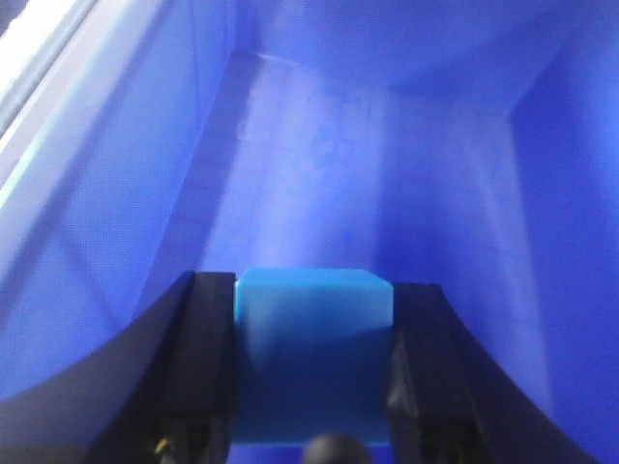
breadth of the light blue block at (310, 337): 1.2 in
the light blue block at (310, 337) range from camera: 3.8 in
